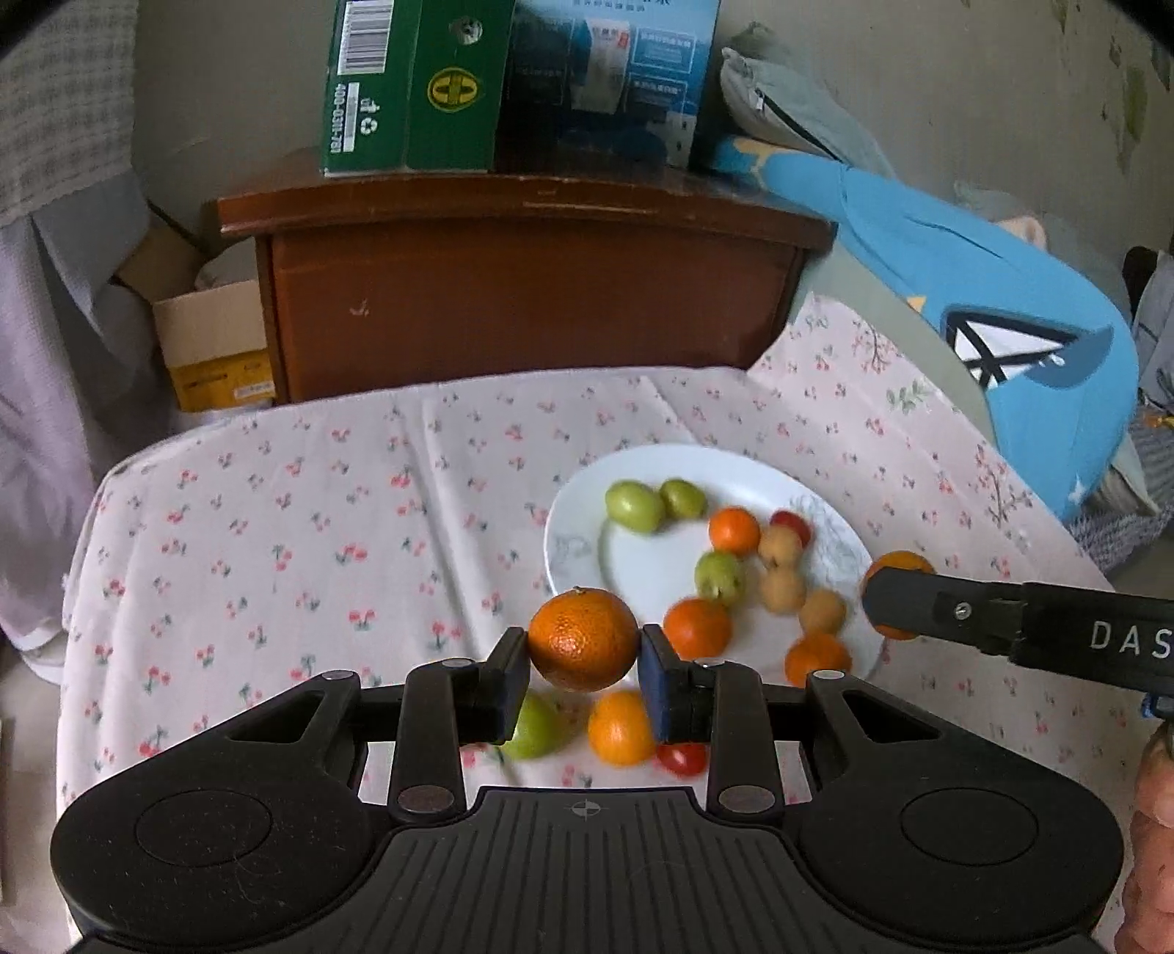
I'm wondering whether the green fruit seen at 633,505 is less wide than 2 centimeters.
nope
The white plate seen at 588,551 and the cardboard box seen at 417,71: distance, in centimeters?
Straight line: 31.0 centimeters.
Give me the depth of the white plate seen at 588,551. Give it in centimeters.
It's roughly 29.4 centimeters from the lens.
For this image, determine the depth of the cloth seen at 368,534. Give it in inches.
11.5 inches from the camera.
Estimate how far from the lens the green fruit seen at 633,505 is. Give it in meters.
About 0.305 meters from the camera.
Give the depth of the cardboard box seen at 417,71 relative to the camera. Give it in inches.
9.5 inches or so.
